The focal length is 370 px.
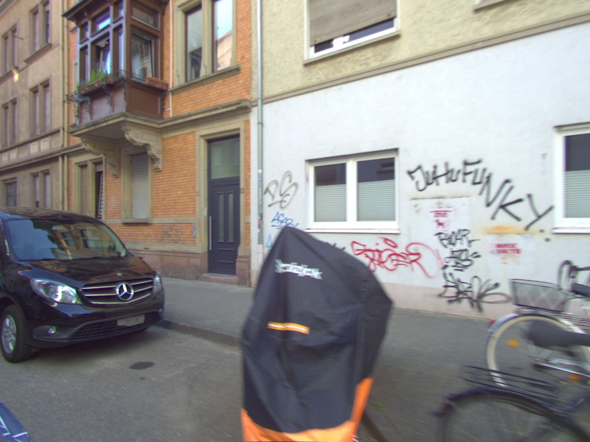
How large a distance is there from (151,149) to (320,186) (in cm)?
492

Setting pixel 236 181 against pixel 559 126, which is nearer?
pixel 559 126

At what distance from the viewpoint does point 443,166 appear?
5.70 meters

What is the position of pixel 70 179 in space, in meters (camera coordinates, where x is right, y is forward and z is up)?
(-7.95, 12.74, 1.44)

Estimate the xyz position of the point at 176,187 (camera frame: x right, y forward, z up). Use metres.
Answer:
(-3.07, 9.34, 0.83)

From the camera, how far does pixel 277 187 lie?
24.7 feet

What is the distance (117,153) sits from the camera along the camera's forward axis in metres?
10.9

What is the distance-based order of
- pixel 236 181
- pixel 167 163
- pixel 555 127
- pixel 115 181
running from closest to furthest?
pixel 555 127 → pixel 236 181 → pixel 167 163 → pixel 115 181

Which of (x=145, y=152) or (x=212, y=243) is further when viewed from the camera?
(x=145, y=152)

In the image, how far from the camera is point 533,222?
506 centimetres

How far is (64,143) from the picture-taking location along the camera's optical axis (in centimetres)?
1272

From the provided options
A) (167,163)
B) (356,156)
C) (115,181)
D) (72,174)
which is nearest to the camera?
(356,156)

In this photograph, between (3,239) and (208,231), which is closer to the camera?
(3,239)

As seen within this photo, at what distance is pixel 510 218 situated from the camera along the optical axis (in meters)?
5.23

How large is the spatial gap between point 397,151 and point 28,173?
50.2 feet

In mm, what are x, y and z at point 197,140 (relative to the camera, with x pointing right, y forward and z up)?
(-2383, 8859, 1891)

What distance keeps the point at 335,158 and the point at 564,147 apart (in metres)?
3.38

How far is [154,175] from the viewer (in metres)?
9.84

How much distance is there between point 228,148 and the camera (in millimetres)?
9680

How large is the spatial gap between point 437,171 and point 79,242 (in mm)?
5925

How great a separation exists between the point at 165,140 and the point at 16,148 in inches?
414

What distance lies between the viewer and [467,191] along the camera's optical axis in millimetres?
5522

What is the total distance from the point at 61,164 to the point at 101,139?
148 inches
